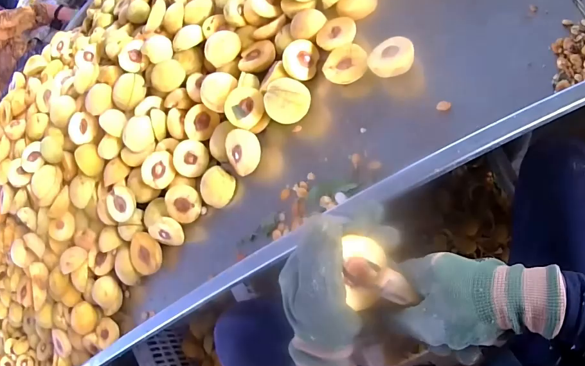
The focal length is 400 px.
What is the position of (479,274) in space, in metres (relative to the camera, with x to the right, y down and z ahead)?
(0.131, 0.063, 0.249)

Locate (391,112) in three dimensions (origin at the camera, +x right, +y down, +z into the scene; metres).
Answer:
(0.126, -0.095, 0.508)

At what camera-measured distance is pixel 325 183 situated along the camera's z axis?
1.682 ft

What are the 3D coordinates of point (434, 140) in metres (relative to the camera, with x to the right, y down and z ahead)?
(0.170, -0.054, 0.457)

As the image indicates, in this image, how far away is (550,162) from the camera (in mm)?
377

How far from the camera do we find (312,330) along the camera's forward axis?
0.284 meters

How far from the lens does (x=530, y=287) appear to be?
22.6 centimetres

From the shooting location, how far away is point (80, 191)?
0.662 metres

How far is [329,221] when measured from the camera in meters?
0.296

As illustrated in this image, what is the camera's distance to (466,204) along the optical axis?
0.660m

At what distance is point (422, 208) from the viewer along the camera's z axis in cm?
67.8

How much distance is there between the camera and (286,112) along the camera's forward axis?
0.535 metres
